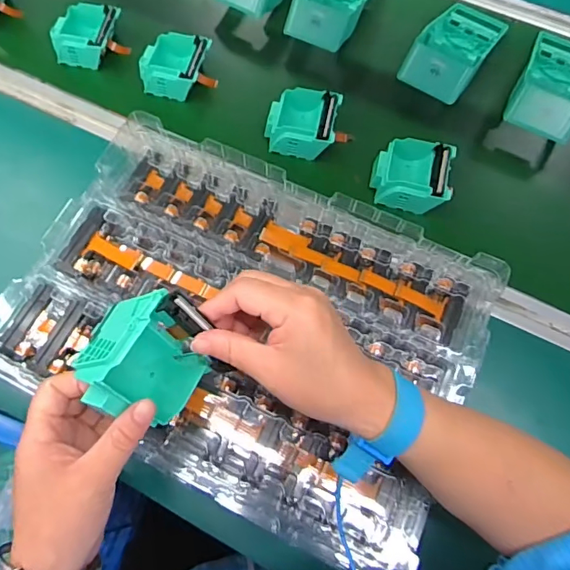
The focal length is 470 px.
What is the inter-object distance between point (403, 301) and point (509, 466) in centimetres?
16.3

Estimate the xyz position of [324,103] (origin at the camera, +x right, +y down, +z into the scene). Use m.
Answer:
(0.047, -0.217, 0.564)

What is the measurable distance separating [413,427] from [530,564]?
11.2 cm

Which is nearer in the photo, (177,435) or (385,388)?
(385,388)

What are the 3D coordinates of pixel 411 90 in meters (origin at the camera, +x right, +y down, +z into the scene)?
(0.161, -0.248, 0.608)

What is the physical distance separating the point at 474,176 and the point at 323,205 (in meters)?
0.27

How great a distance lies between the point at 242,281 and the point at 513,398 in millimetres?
388

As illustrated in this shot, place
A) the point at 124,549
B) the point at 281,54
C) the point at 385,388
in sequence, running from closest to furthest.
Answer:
1. the point at 385,388
2. the point at 124,549
3. the point at 281,54

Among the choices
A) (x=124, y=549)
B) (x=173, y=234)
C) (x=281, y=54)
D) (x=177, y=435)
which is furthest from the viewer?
(x=281, y=54)

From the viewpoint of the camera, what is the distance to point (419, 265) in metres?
0.44

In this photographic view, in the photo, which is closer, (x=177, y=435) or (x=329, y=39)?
(x=177, y=435)

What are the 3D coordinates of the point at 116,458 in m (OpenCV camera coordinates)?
(-0.102, 0.105, 0.286)

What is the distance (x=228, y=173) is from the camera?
0.46 m

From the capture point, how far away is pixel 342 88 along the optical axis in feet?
1.99

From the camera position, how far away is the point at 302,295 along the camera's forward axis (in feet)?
0.95

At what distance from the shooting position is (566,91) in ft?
2.03

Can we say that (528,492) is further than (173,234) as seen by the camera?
No

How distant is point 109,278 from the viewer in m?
0.42

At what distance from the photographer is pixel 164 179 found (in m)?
0.47

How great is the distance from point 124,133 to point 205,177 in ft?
0.31

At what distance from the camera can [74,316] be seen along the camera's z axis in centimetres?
39.4

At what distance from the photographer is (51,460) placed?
0.921 feet

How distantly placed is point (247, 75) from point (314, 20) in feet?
0.36
